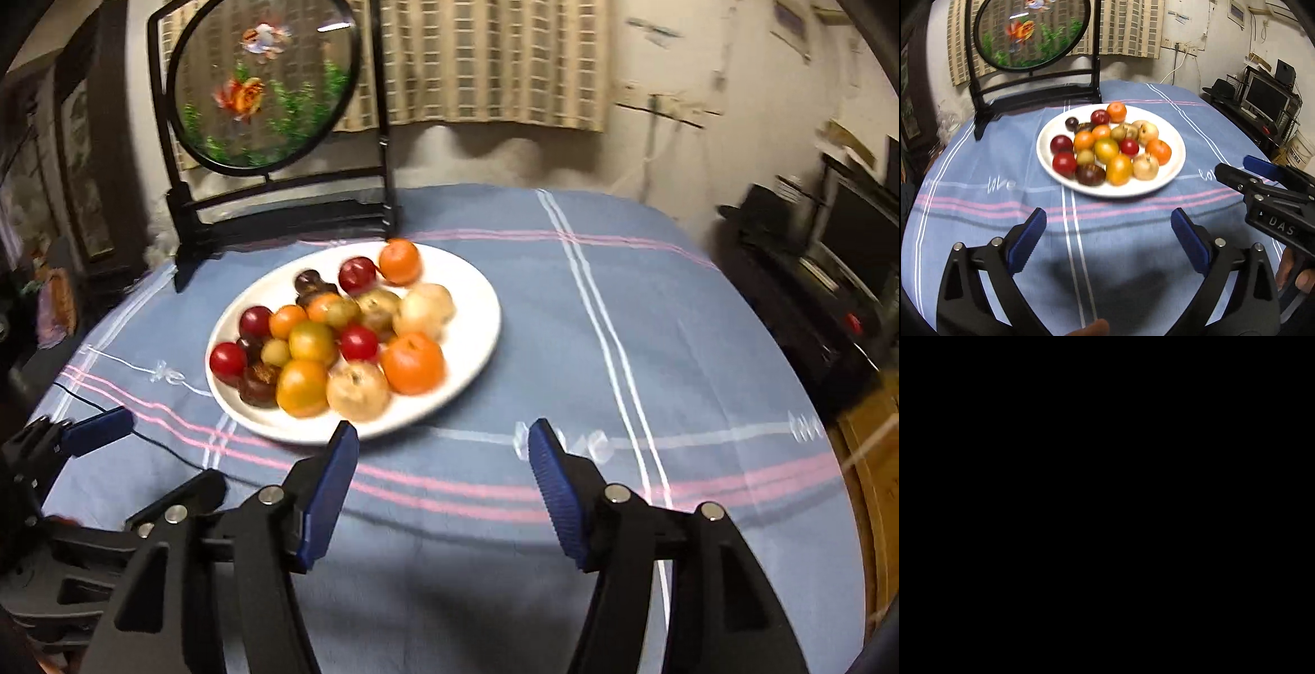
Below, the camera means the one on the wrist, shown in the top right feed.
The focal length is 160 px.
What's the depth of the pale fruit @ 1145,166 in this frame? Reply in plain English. The range from the camera to the pale fruit @ 1145,166 is 210 millimetres.
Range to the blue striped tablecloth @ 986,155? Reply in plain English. The distance from the camera to the blue striped tablecloth @ 986,155 is 256 millimetres.
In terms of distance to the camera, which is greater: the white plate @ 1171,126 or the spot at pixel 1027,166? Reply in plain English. Of the white plate @ 1171,126 and the spot at pixel 1027,166, the one sitting further away is the white plate @ 1171,126.
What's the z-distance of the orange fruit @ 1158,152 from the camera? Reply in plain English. The camera is separated from the orange fruit @ 1158,152 by 233 millimetres.
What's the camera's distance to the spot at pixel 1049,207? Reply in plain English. The depth of the spot at pixel 1049,207 is 193 millimetres.
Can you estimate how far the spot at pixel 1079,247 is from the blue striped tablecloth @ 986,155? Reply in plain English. The Euclidean distance from the blue striped tablecloth @ 986,155 to the spot at pixel 1079,247 measures 261 millimetres.
